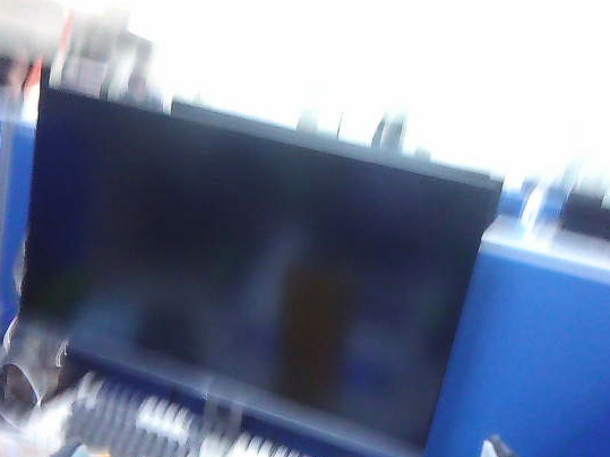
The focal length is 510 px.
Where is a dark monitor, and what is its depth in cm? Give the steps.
Pixel: (284, 276)
Edges: (29, 220), (457, 319)
Span in pixels = √((457 − 29)² + (319 − 220)²) = 439 px
Actual span ≈ 60.4 cm
Depth = focal length × actual span ÷ span in pixels = 510 × 60.4 ÷ 439 = 70.2 cm
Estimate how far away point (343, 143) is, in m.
0.59
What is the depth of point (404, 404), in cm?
64.0
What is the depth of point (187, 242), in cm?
67.5
